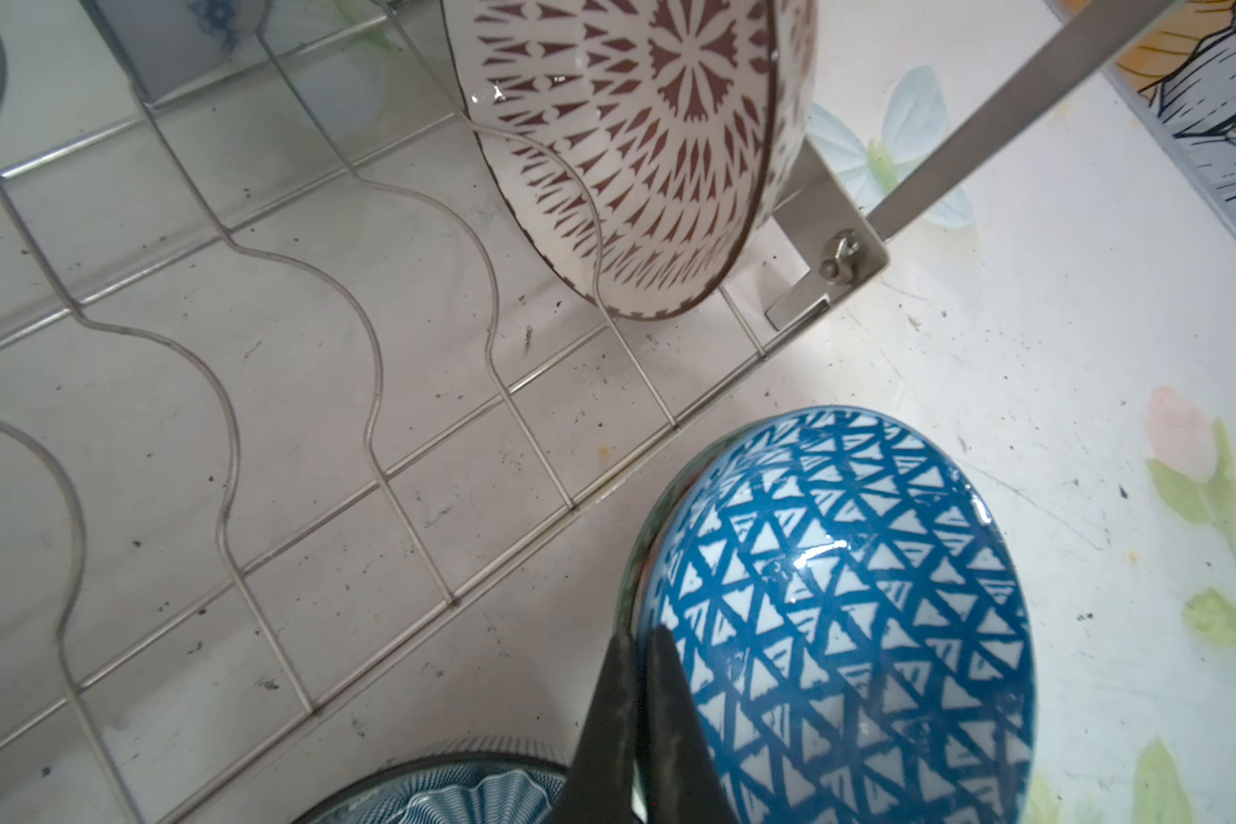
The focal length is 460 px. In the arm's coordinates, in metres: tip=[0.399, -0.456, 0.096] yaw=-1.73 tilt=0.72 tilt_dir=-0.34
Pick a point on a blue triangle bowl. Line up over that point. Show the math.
Blue triangle bowl: pixel (842, 606)
Going straight down, the gripper lands at: (606, 602)
Error right in the image ≈ 0.073 m
Error up in the image ≈ 0.001 m
Image right, in the arm's axes = (cos(yaw), sin(yaw)) = (cos(-1.73), sin(-1.73)) = (-0.159, -0.987)
Image up, in the arm's axes = (-sin(yaw), cos(yaw)) = (0.987, -0.159)
Move = error right × image right + error up × image up = 0.073 × (-0.159, -0.987) + 0.001 × (0.987, -0.159) = (-0.011, -0.072) m
Goal = tip + move = (0.399, -0.456) + (-0.011, -0.072) = (0.388, -0.528) m
Distance to move = √((-0.011)² + (-0.072)²) = 0.073 m
Lined up before the move (within 0.02 m)? 0.073 ≥ 0.02, so no
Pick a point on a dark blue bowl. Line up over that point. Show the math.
Dark blue bowl: pixel (457, 792)
Going straight down, the gripper lands at: (606, 602)
Error right in the image ≈ -0.044 m
Error up in the image ≈ -0.042 m
Image right, in the arm's axes = (cos(yaw), sin(yaw)) = (cos(-1.73), sin(-1.73)) = (-0.159, -0.987)
Image up, in the arm's axes = (-sin(yaw), cos(yaw)) = (0.987, -0.159)
Move = error right × image right + error up × image up = -0.044 × (-0.159, -0.987) + (-0.042) × (0.987, -0.159) = (-0.034, 0.050) m
Goal = tip + move = (0.399, -0.456) + (-0.034, 0.050) = (0.365, -0.406) m
Distance to move = √((-0.034)² + 0.050²) = 0.060 m
Lined up before the move (within 0.02 m)? 0.060 ≥ 0.02, so no
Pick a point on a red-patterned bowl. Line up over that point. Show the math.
Red-patterned bowl: pixel (643, 143)
Going straight down, the gripper lands at: (606, 602)
Error right in the image ≈ 0.006 m
Error up in the image ≈ 0.141 m
Image right, in the arm's axes = (cos(yaw), sin(yaw)) = (cos(-1.73), sin(-1.73)) = (-0.159, -0.987)
Image up, in the arm's axes = (-sin(yaw), cos(yaw)) = (0.987, -0.159)
Move = error right × image right + error up × image up = 0.006 × (-0.159, -0.987) + 0.141 × (0.987, -0.159) = (0.138, -0.028) m
Goal = tip + move = (0.399, -0.456) + (0.138, -0.028) = (0.537, -0.484) m
Distance to move = √(0.138² + (-0.028)²) = 0.141 m
Lined up before the move (within 0.02 m)? 0.141 ≥ 0.02, so no
